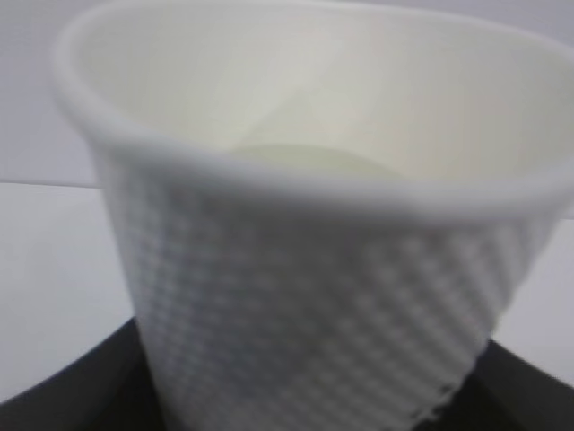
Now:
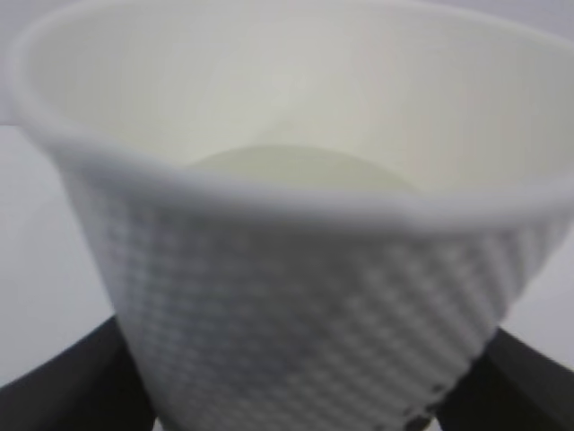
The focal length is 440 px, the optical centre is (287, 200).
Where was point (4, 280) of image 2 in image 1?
[48, 342]
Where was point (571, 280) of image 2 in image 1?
[540, 345]
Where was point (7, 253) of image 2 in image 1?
[49, 316]
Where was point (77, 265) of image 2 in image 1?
[109, 327]
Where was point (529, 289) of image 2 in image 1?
hidden
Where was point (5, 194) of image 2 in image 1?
[44, 257]
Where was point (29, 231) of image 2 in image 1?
[66, 294]
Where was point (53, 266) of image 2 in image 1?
[88, 328]
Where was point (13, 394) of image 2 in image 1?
on the gripper
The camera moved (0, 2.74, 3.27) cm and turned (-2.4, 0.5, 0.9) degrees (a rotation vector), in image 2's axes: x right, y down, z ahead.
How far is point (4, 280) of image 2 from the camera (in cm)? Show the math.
Match in image 1: (48, 342)
Lens distortion: small
Corrected for the turn = (48, 342) rotated by (2.4, -0.5, -0.9) degrees = (48, 326)
Shift in y = 326 - 280 = 46 px
Pixels from centre = 326 - 200 = 126 px
Depth = (focal length * move down - pixels from centre * move ahead) / shift = (440 * 2.74 - 126 * 3.27) / 46 = (1205.6 - 412.02) / 46 = 793.58 / 46 = 17.3 cm
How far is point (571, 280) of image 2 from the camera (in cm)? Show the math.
Match in image 1: (540, 345)
Lens distortion: small
Corrected for the turn = (540, 345) rotated by (2.4, -0.5, -0.9) degrees = (534, 320)
Shift in y = 320 - 280 = 40 px
Pixels from centre = 320 - 200 = 120 px
Depth = (focal length * move down - pixels from centre * move ahead) / shift = (440 * 2.74 - 120 * 3.27) / 40 = (1205.6 - 392.4) / 40 = 813.2 / 40 = 20.3 cm
